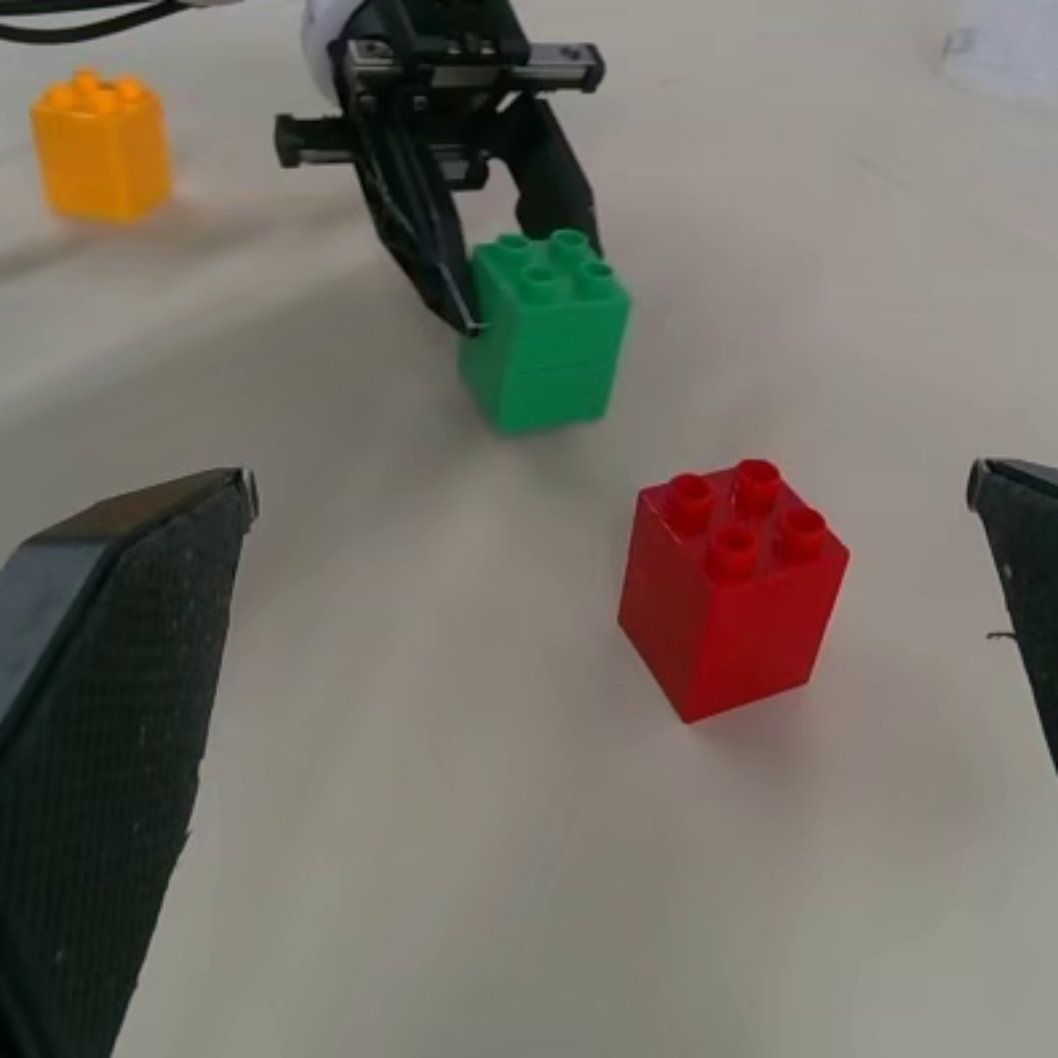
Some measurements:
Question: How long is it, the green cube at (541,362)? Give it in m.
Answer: around 0.052 m

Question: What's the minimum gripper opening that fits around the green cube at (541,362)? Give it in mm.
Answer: around 34 mm

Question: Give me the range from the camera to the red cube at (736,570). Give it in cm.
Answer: around 19.2 cm

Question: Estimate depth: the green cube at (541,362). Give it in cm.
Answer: around 26.9 cm

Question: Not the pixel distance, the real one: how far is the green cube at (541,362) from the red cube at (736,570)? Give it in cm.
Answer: around 9.6 cm

